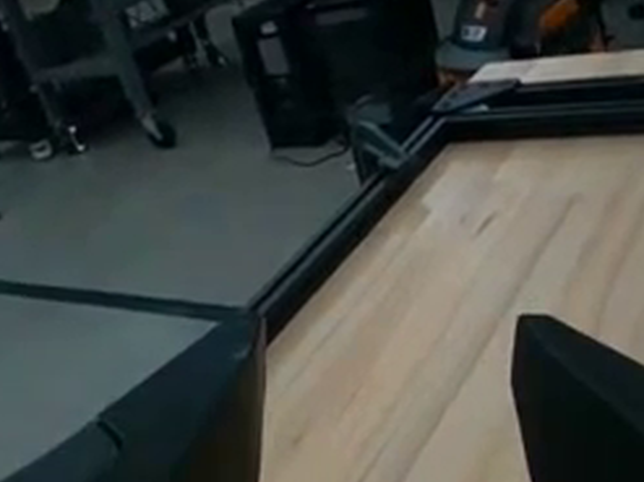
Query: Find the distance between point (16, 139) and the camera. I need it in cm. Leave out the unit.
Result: 404.9
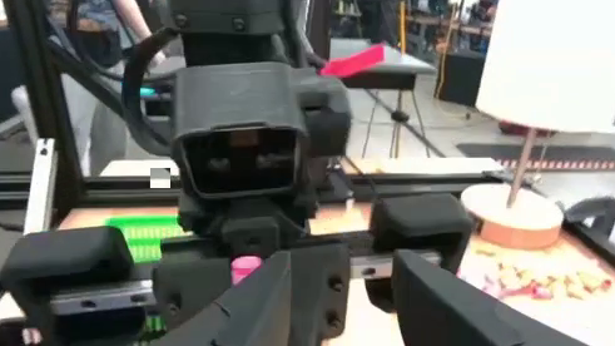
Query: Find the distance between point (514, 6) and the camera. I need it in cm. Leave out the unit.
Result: 46.7
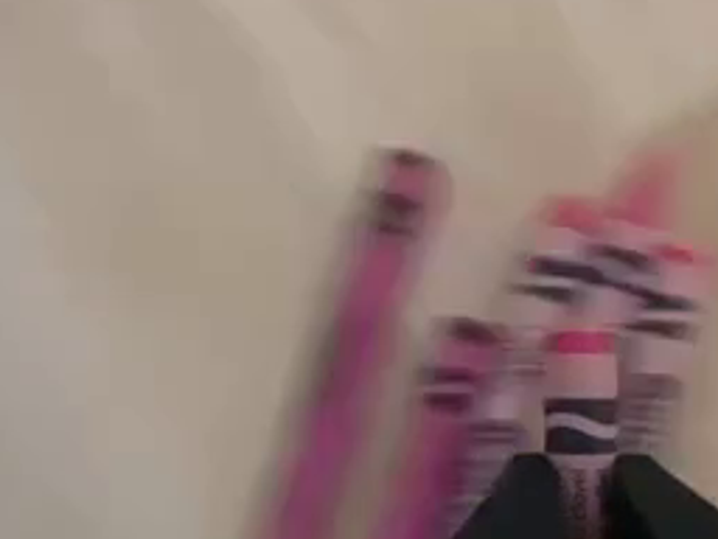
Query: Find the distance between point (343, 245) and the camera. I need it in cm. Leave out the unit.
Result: 15.0
